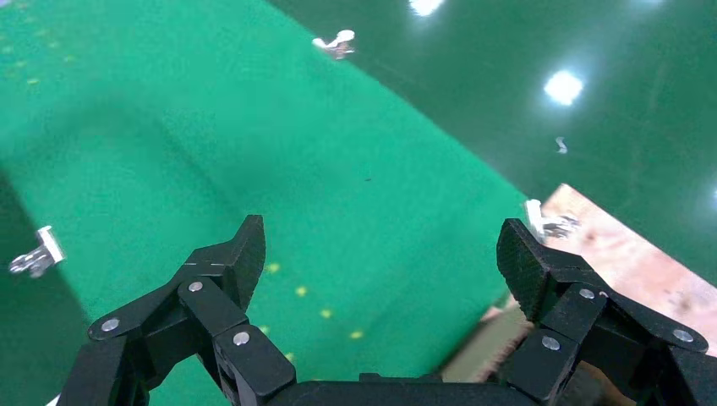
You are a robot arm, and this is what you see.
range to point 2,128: 31 inches
